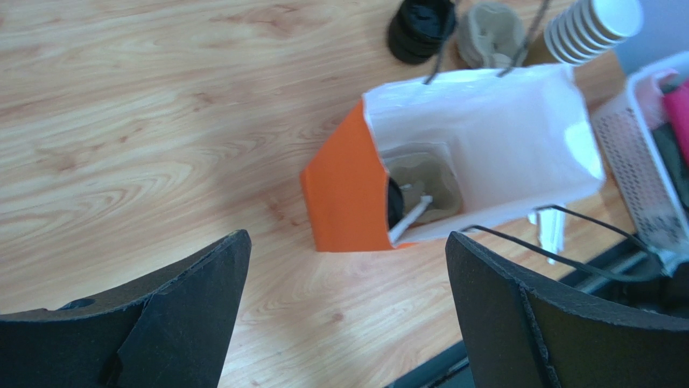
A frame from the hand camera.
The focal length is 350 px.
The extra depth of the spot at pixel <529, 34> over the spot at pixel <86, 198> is 8.9 in.
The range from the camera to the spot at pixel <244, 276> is 5.5 in.
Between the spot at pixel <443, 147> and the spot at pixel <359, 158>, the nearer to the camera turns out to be the spot at pixel <359, 158>.
